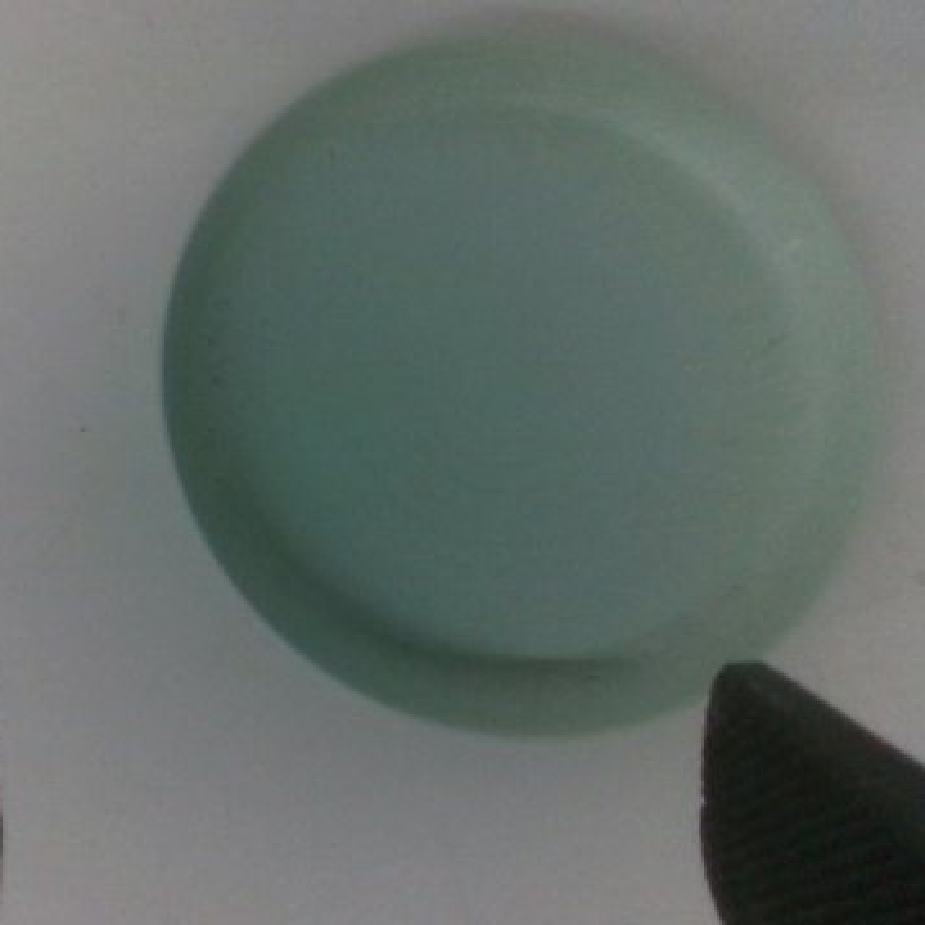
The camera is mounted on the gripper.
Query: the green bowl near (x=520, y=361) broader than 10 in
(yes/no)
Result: no
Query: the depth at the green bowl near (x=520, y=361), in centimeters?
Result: approx. 32.7 cm
